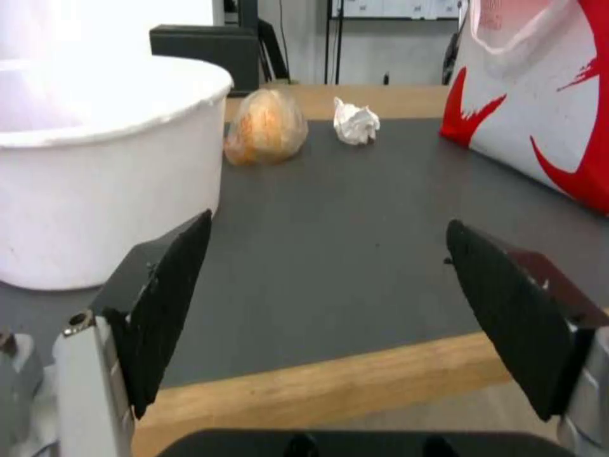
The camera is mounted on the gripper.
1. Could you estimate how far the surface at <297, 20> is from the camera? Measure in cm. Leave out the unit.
279.2
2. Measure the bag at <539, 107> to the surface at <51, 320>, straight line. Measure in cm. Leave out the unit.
46.3
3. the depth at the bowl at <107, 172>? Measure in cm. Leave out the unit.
18.1
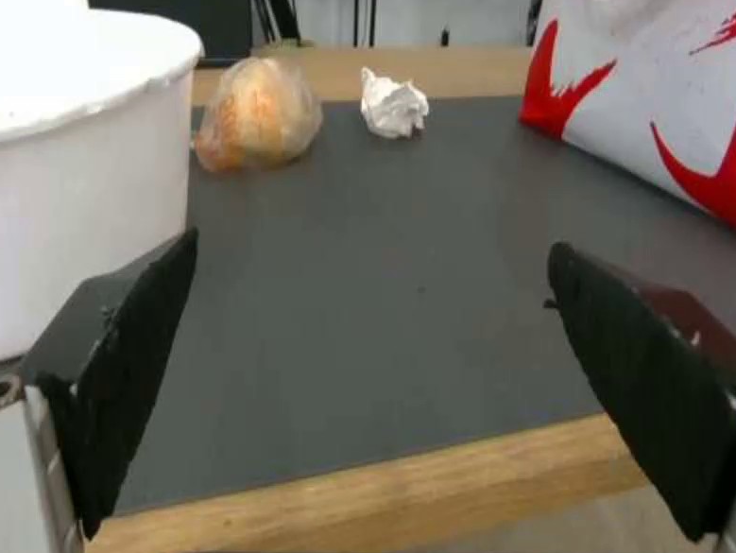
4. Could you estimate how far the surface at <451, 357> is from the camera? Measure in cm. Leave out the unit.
23.8
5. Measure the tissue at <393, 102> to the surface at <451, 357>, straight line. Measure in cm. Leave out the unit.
23.2
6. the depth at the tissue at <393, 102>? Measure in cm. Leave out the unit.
41.5
